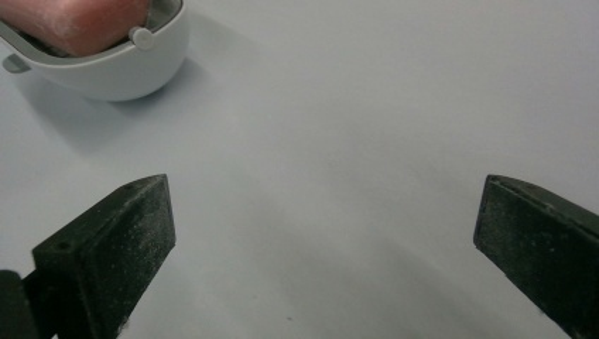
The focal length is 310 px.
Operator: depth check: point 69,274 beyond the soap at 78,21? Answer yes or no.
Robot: no
